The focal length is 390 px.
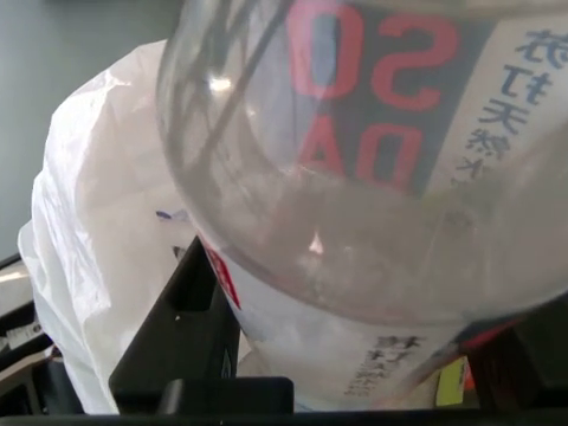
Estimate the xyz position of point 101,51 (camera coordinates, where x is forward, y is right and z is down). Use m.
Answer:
(1.381, -0.635, -0.565)

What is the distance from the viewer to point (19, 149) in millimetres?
1212

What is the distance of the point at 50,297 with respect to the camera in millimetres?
154

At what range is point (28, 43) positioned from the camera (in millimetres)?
1438

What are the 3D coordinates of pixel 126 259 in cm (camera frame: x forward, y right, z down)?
(11.8, -4.7, 1.4)

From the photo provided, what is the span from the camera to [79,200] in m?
0.122

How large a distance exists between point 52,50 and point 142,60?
155.6 cm

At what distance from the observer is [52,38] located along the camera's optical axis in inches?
56.69

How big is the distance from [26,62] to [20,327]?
1064 mm

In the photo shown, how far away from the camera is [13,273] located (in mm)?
787

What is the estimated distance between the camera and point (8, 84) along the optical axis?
1.349 m

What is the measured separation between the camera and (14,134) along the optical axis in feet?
4.082
